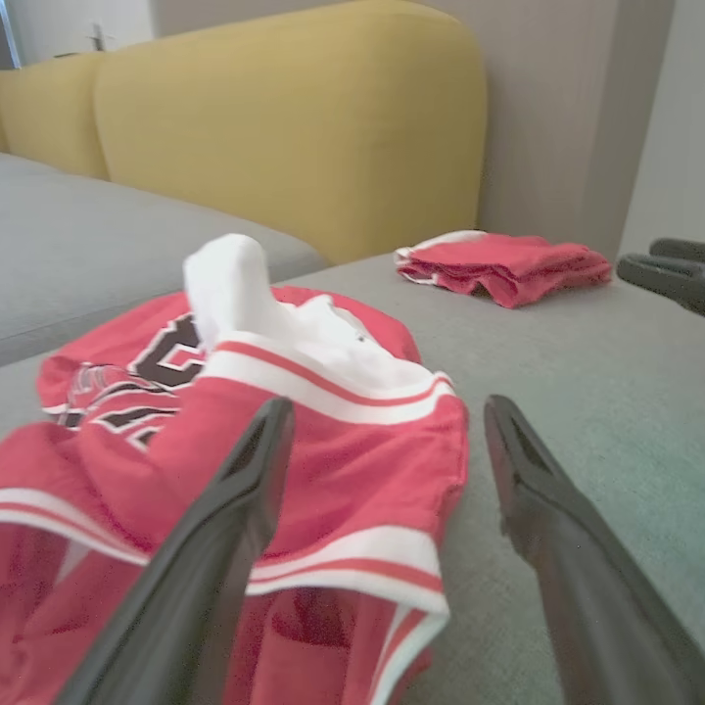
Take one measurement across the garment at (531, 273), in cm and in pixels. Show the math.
Physical size ≈ 22.6 cm
Endpoints: (393, 259), (607, 281)
Size in pixels = √((607 − 393)² + (281 − 259)²) = 215 px
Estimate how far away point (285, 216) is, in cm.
84.4
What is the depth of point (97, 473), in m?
0.139
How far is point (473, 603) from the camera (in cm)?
17.8
